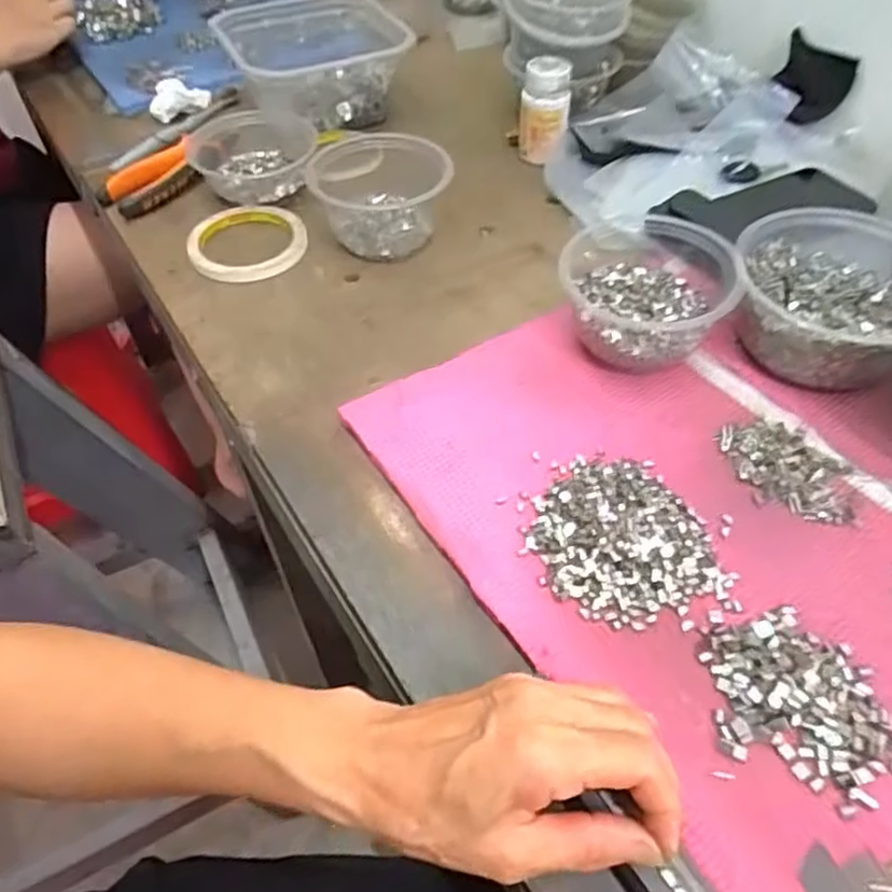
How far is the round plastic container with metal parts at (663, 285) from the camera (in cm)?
48.7
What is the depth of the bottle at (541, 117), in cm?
65.7
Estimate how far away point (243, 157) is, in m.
0.626
